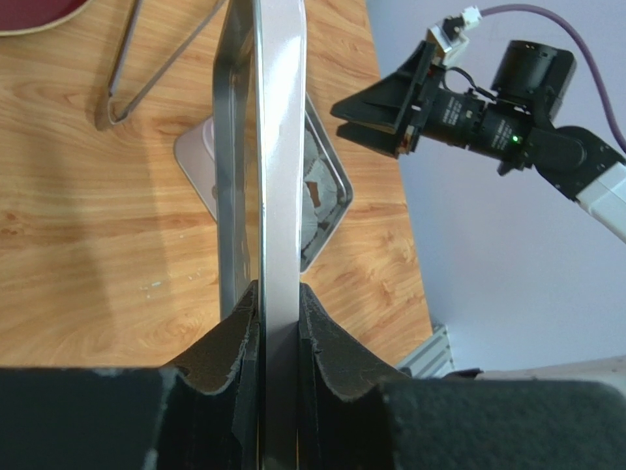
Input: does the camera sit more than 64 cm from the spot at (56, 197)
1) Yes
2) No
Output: 2
